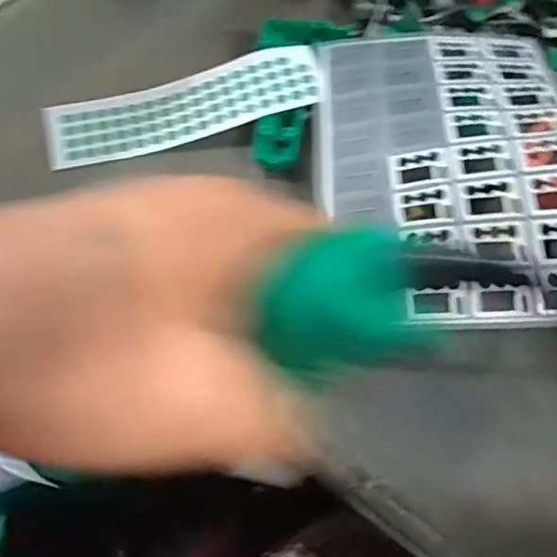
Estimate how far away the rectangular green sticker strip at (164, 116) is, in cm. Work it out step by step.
Edge pixels: (46, 144), (319, 72)
Real span ≈ 22.9 cm
Span in pixels = √((319 − 46)² + (144 − 72)²) = 282 px
Focal length ≈ 580 px
Distance from the camera = focal length × real span / span in pixels = 580 × 22.9 / 282 = 47.1 cm
